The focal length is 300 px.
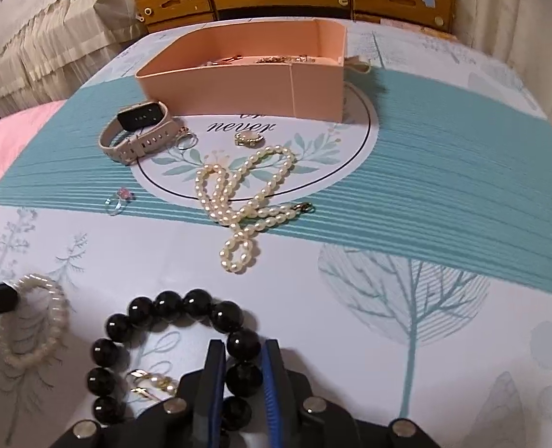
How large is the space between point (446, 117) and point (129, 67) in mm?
416

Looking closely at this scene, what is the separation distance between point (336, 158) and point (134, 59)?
15.42 inches

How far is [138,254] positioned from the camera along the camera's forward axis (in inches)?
6.36

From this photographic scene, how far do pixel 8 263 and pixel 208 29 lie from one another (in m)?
0.314

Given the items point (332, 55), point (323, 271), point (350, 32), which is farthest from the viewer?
point (350, 32)

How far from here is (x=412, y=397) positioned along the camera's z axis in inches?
4.13

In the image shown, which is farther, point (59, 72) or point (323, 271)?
point (59, 72)

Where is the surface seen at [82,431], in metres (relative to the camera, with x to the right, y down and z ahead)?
(-0.050, 0.053, 0.050)

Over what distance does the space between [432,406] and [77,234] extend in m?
0.242

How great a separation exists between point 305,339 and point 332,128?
15.2 centimetres

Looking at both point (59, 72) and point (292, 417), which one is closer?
point (292, 417)

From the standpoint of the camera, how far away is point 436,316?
12.6 cm

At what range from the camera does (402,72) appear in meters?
0.268

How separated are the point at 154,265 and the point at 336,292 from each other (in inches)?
3.94

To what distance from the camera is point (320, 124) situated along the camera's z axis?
0.704 feet

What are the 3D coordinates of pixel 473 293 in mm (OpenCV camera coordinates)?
(108, 32, 130)

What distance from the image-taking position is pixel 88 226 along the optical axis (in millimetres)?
181

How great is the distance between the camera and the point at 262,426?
0.104 metres

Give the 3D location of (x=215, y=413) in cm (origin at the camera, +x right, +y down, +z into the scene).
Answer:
(-1.6, 5.4, 7.0)

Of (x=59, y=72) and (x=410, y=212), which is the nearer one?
(x=410, y=212)

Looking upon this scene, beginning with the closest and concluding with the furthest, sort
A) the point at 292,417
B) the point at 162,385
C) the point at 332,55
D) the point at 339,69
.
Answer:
1. the point at 292,417
2. the point at 162,385
3. the point at 339,69
4. the point at 332,55

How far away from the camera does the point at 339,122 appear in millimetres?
214

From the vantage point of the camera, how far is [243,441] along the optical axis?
100 millimetres
